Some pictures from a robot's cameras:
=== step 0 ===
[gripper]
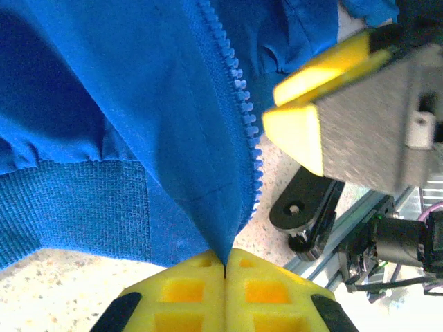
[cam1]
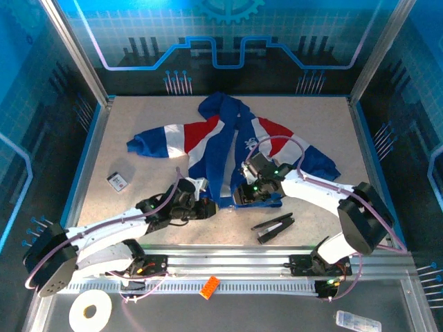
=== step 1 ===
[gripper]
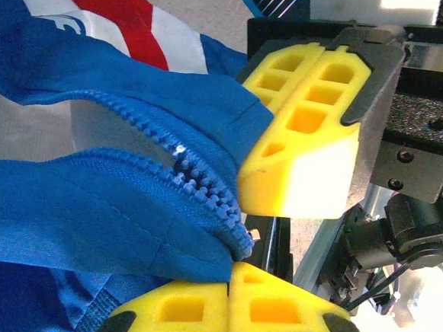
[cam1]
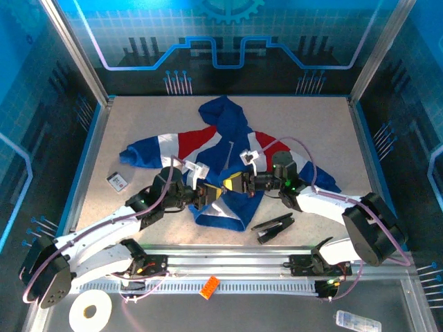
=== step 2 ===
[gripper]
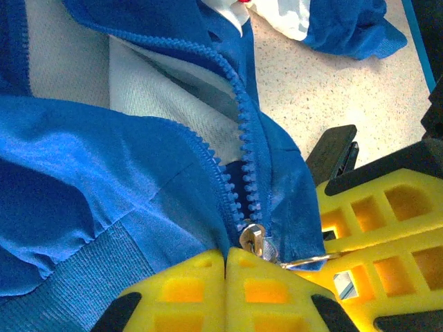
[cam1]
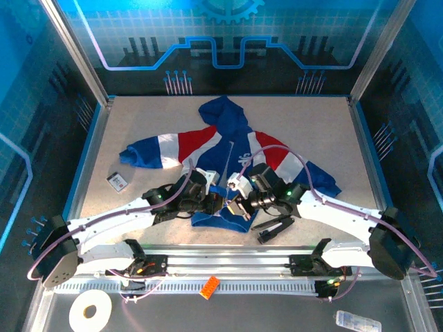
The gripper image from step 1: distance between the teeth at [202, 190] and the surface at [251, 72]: 0.056 m
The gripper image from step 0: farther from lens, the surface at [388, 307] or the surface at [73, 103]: The surface at [388, 307]
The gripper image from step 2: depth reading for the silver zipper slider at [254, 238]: 0.096 m
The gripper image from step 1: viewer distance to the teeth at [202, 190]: 0.075 m
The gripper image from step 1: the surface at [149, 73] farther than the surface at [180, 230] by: 0.023 m
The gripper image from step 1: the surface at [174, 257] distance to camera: 0.072 m
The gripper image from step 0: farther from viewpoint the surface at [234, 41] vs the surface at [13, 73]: The surface at [234, 41]
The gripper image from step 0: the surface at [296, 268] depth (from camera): 0.274 m
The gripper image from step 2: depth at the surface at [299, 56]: 0.310 m
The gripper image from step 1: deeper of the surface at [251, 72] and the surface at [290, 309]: The surface at [251, 72]
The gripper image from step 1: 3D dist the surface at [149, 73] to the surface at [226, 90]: 0.027 m
